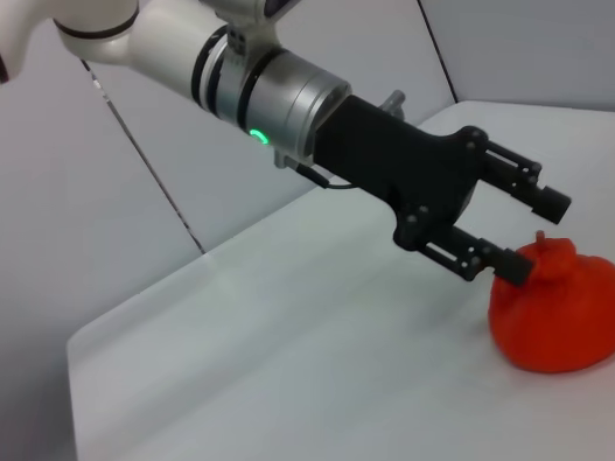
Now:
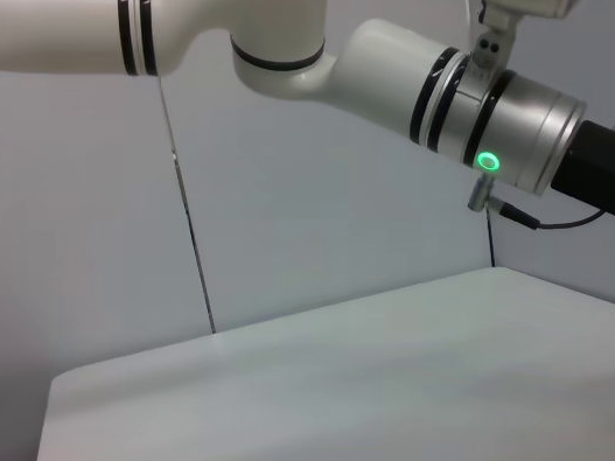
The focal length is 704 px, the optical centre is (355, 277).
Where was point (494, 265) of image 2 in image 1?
[457, 101]
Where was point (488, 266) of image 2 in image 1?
[451, 104]
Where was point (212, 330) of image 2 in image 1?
[201, 251]
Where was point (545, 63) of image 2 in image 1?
out of view
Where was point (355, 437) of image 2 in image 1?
[358, 320]
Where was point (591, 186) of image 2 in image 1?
moved
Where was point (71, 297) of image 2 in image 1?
[55, 260]
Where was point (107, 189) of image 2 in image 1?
[48, 145]
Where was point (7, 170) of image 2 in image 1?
out of view
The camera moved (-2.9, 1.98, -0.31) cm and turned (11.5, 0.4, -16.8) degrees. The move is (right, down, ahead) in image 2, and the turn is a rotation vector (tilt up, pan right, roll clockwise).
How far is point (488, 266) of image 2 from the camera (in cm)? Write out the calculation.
Match in image 1: (451, 104)
Lens distortion: small
Corrected for the turn = (451, 104) rotated by (-11.5, -0.4, 16.8) degrees = (468, 280)
Shift in x = 468 - 488 = -20 px
Pixels from centre = 468 - 355 = 113 px
Depth = (focal length · move right - pixels from centre · move ahead) / shift = (704 · (-2.9) - 113 · (-0.31)) / (-20) = (-2041.6 - (-35.03)) / (-20) = -2006.57 / (-20) = 100.3 cm
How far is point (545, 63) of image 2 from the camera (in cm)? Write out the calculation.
Match in image 1: out of view, so can't triangulate
Estimated depth ≈ 79.1 cm
